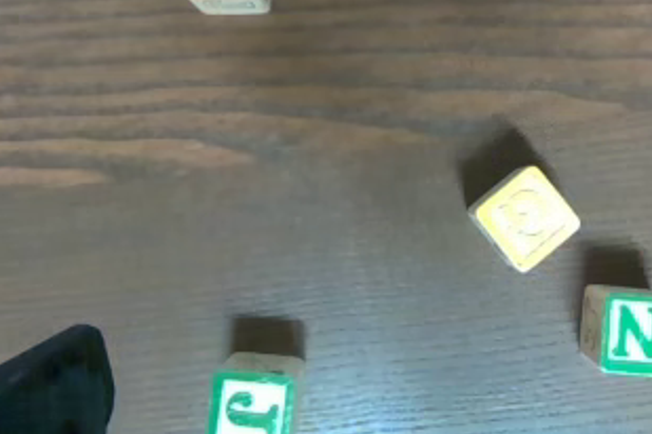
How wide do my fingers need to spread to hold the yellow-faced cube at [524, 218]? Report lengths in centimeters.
About 3.1 centimeters
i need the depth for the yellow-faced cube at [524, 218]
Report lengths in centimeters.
About 26.0 centimeters
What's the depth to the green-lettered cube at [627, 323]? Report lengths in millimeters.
About 258 millimeters
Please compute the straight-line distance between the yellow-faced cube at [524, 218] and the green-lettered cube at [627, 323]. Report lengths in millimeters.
About 56 millimeters
